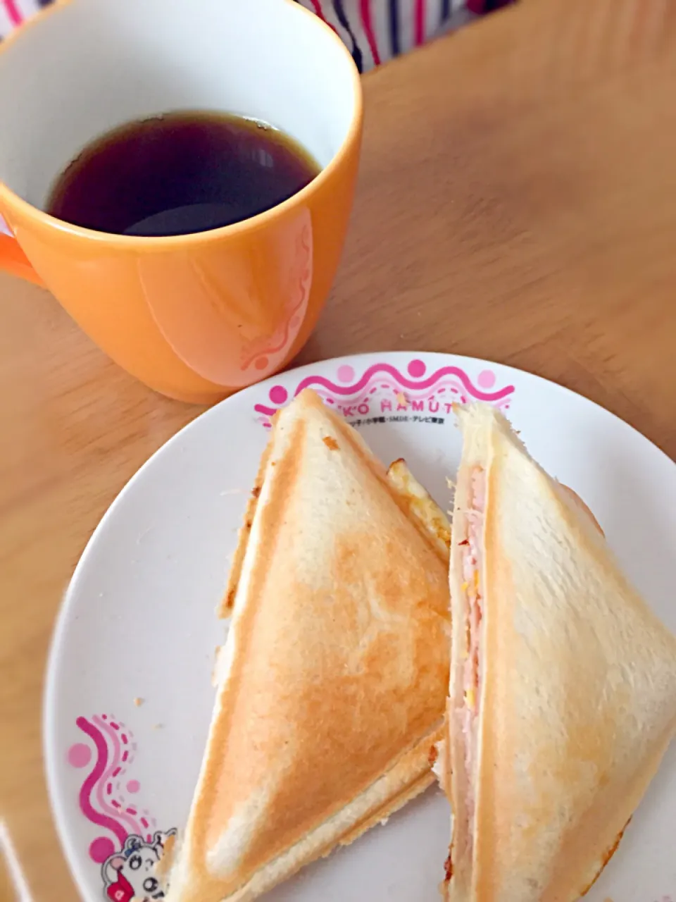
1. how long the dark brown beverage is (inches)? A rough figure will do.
3 inches
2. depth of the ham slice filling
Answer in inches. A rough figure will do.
12 inches
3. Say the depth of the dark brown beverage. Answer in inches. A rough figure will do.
13 inches
